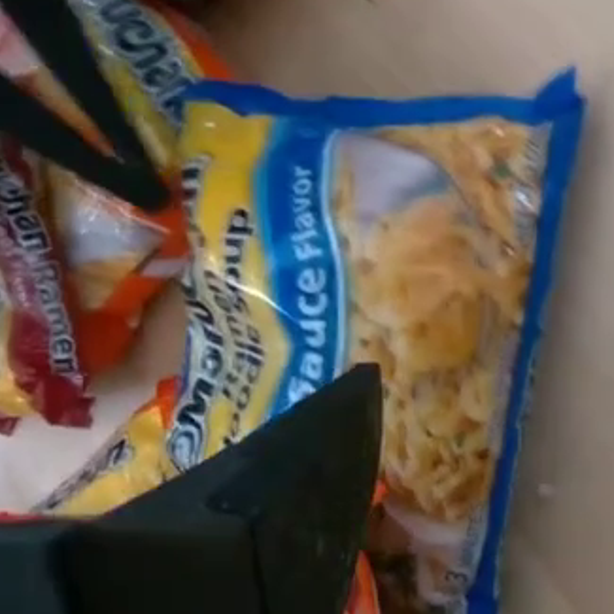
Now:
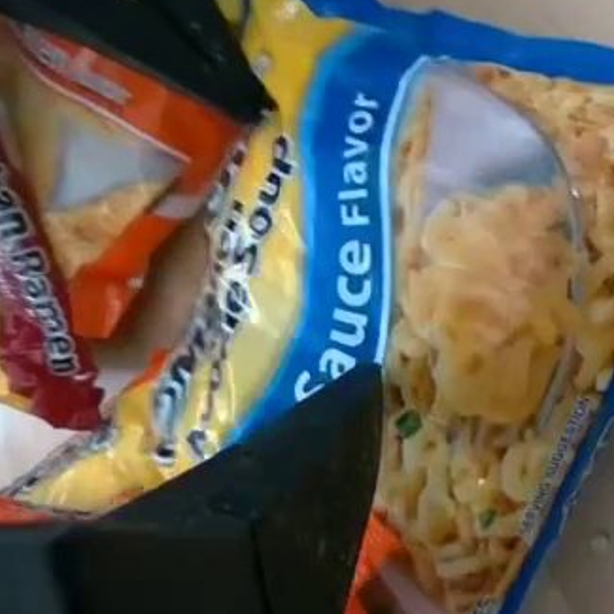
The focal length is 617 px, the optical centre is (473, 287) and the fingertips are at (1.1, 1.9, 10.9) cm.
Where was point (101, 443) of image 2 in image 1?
[116, 462]
